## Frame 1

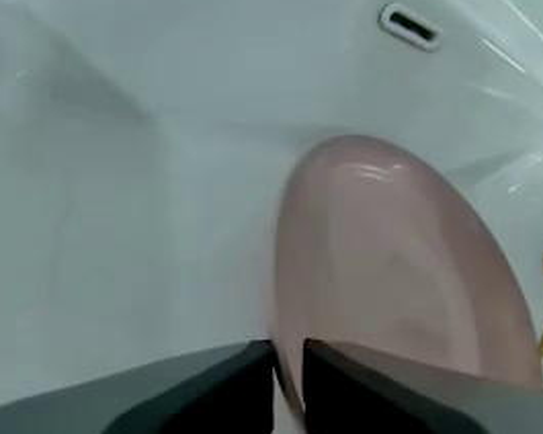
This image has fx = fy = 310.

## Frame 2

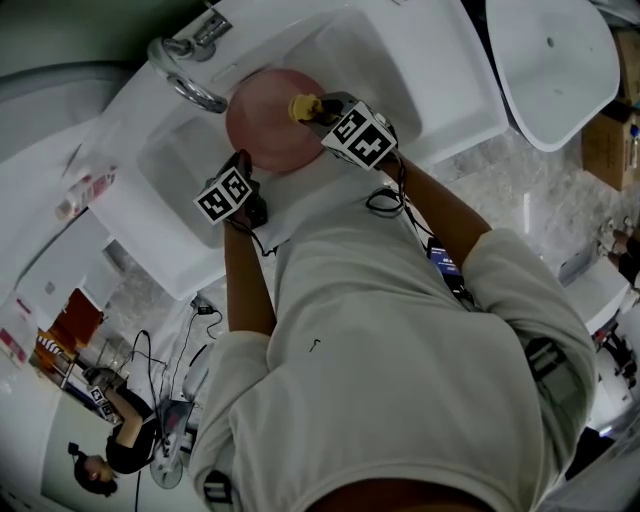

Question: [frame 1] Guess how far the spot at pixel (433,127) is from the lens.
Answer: About 23.6 cm.

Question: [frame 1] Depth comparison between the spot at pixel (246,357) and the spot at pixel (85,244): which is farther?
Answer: The spot at pixel (85,244).

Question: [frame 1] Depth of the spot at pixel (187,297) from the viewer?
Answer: About 16.3 cm.

